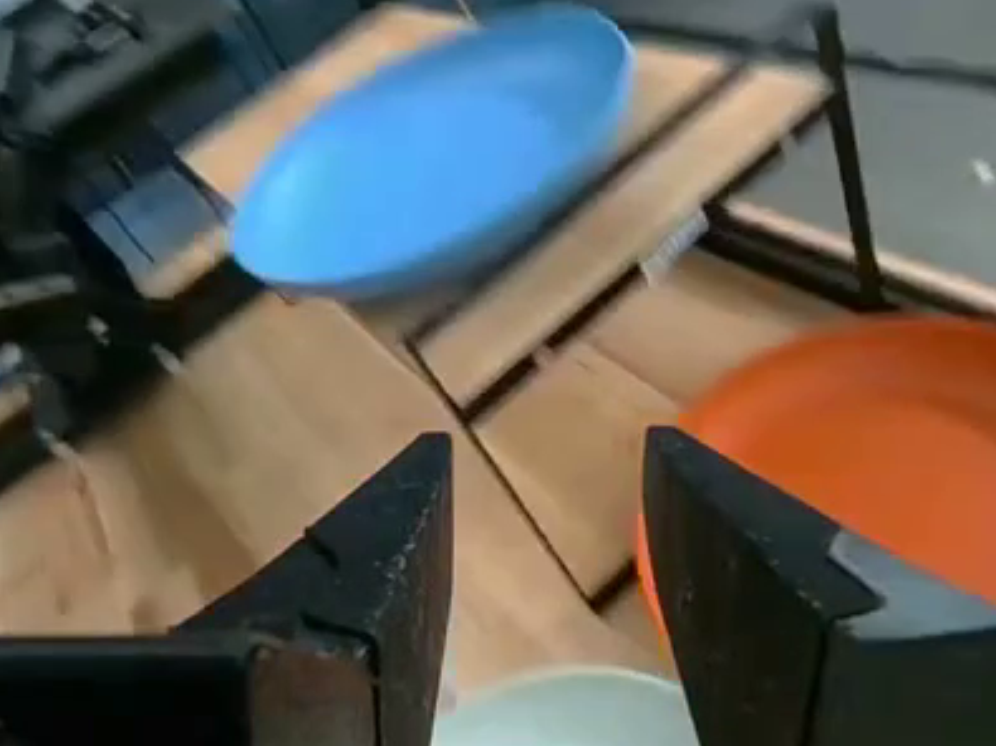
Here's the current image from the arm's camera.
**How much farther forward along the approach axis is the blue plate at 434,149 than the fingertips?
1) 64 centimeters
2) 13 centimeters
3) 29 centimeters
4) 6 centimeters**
3)

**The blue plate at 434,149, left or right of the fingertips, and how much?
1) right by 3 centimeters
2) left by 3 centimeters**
2)

